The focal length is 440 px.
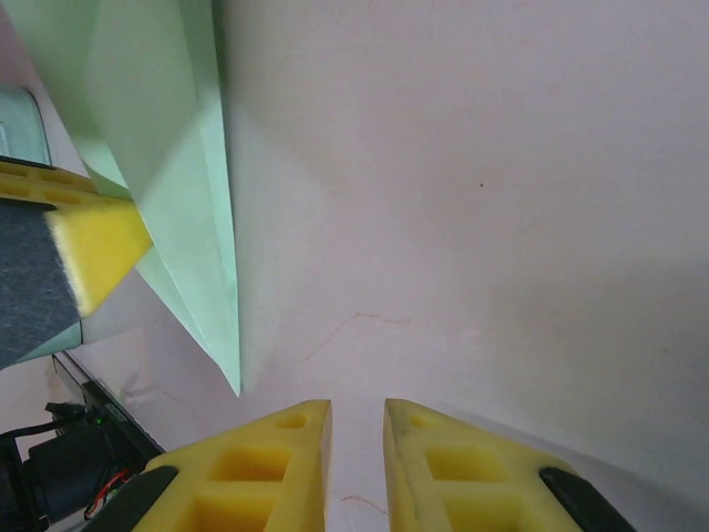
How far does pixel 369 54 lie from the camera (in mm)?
106

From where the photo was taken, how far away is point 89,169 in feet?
0.495

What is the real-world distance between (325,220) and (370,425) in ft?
0.213

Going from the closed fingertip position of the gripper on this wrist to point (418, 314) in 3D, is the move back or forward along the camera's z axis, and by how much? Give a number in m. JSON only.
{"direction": "forward", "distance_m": 0.018}

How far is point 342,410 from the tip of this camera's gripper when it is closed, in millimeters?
53

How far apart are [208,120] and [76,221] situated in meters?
0.053

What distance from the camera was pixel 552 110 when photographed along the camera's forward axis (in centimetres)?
7.9

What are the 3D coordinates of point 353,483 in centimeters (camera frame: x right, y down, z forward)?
(0.1, 7.5, 14.9)

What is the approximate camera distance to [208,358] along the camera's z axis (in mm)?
216

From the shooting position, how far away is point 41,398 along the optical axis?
23.76 inches

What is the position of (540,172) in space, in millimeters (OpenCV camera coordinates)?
(36, -18, 83)

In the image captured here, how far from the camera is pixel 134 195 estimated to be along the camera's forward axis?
5.82 inches

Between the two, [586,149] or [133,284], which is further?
[133,284]

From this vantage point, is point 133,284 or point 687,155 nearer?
point 687,155

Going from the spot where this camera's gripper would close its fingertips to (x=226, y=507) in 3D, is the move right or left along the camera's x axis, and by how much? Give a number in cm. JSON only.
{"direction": "left", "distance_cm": 1.9}

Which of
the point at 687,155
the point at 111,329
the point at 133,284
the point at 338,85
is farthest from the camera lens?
the point at 111,329

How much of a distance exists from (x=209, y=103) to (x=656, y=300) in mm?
138

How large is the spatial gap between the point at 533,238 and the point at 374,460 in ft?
0.293

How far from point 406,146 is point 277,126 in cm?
5.2

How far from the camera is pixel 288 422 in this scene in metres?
0.080

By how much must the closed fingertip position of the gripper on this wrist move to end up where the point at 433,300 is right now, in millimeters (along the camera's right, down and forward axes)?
(19, -25, 14)

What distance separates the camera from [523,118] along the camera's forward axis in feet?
0.273

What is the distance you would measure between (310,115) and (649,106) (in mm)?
84

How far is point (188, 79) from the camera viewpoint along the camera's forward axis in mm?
140

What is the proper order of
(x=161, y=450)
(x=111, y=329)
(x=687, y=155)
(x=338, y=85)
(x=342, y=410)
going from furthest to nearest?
(x=111, y=329) → (x=161, y=450) → (x=342, y=410) → (x=338, y=85) → (x=687, y=155)

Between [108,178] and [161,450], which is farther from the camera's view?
[161,450]

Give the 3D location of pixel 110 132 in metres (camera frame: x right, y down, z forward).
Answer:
(-0.086, -0.047, 0.153)
